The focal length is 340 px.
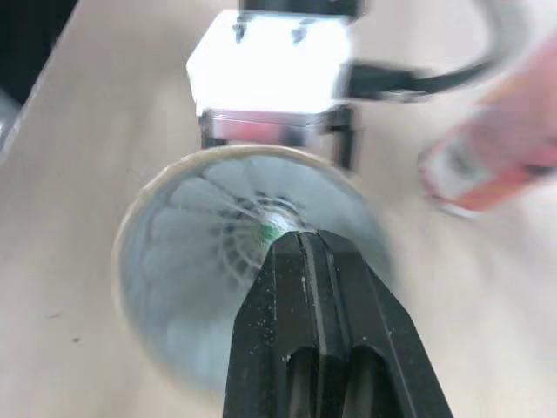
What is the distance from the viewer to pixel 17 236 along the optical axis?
200 millimetres

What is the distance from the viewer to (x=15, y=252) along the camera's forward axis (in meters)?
0.197

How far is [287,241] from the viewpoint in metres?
0.081

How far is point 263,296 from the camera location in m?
0.066

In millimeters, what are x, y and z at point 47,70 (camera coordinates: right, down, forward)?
(-169, -102, 247)

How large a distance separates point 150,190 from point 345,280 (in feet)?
0.211

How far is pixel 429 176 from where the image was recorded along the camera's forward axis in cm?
27.1

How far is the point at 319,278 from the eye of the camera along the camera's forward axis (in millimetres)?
69

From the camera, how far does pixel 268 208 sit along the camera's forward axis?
0.127m

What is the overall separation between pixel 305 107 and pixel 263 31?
0.029 m

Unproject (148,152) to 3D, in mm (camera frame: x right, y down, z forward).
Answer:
(-91, -40, 239)

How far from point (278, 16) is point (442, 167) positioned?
0.190 meters

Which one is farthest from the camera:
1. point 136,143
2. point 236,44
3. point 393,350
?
point 136,143

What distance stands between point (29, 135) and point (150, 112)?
0.261 feet

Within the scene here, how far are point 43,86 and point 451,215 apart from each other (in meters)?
0.321

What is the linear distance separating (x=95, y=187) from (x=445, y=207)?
0.258 meters

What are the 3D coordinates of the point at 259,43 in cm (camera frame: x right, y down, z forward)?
(-0.6, -5.4, 11.2)

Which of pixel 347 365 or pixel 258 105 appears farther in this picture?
pixel 258 105

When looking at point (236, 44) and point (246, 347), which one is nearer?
point (246, 347)

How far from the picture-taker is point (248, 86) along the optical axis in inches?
4.40

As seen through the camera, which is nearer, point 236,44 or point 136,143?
point 236,44

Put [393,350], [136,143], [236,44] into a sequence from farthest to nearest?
[136,143] → [236,44] → [393,350]

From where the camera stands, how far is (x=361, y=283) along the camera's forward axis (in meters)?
0.066
